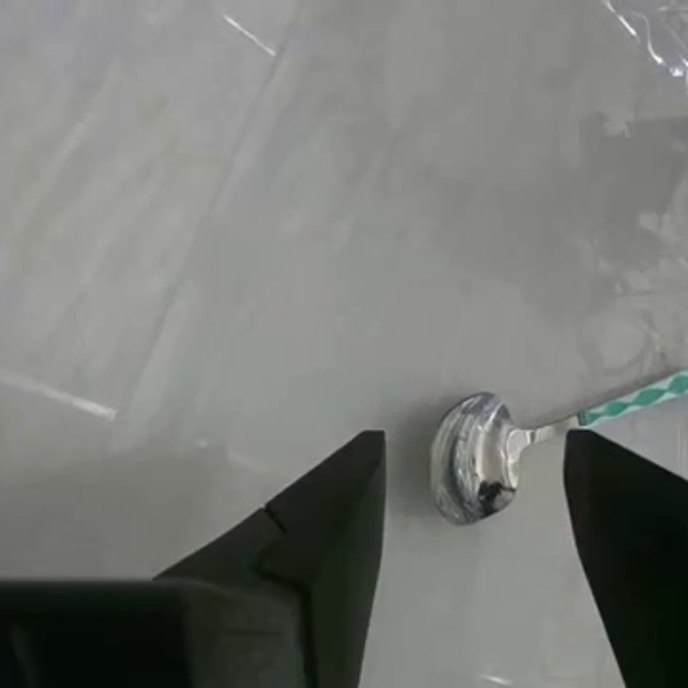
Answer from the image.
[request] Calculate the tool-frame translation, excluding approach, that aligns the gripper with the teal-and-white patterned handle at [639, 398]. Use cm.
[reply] right by 7.9 centimeters, down by 5.0 centimeters
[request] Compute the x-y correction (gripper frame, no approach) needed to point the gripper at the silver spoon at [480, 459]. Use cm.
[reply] right by 0.9 centimeters, down by 3.9 centimeters
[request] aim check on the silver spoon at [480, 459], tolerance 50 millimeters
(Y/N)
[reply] Y
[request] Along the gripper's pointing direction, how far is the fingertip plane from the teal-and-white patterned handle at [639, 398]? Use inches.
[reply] roughly 5.0 inches
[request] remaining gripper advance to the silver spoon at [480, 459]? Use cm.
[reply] roughly 6.3 centimeters
